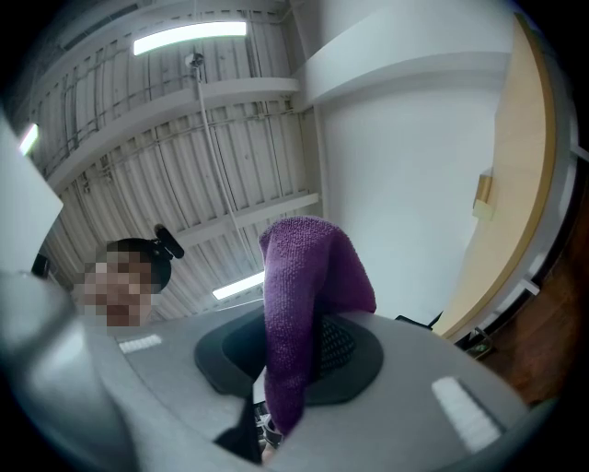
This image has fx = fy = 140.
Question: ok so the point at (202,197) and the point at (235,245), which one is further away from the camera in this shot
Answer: The point at (235,245).

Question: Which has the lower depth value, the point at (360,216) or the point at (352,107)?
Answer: The point at (352,107).

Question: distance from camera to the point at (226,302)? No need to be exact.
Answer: ~2.4 meters.

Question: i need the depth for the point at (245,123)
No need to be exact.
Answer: ~1.4 meters.

